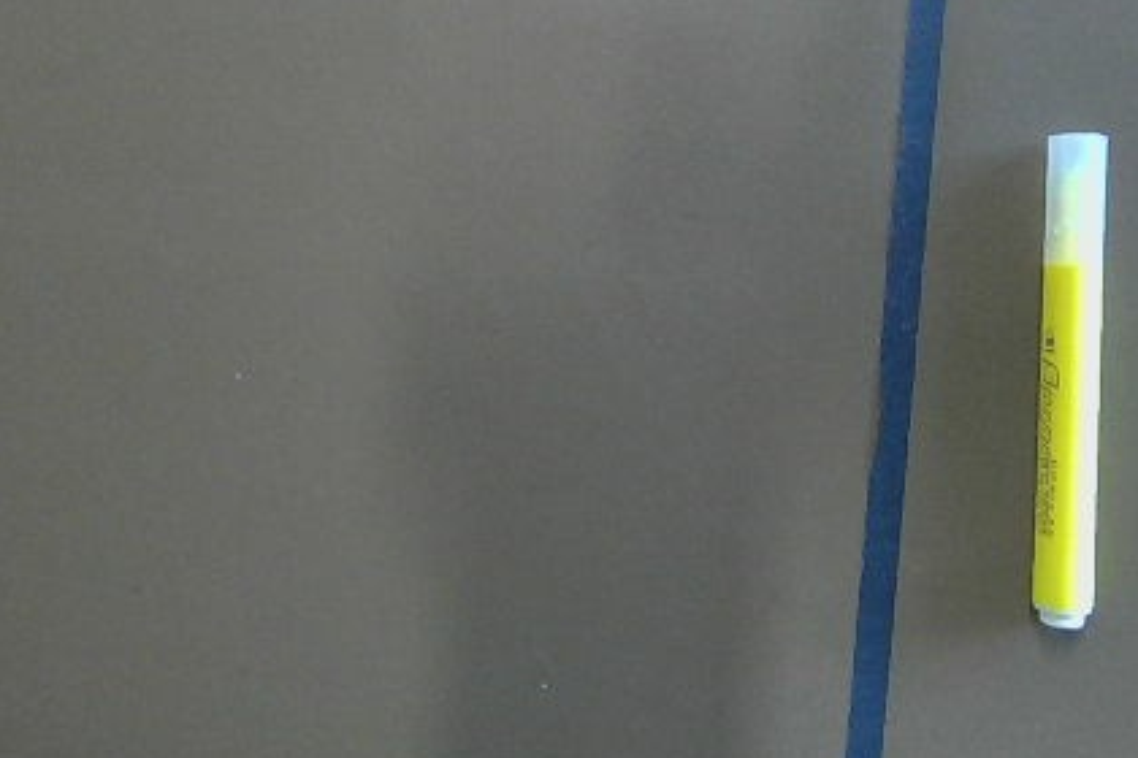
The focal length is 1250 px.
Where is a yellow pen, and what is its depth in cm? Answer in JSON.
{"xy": [1063, 556], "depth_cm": 33.4}
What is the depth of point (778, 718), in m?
0.35
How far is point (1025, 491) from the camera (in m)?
0.35
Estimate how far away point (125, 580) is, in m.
0.39
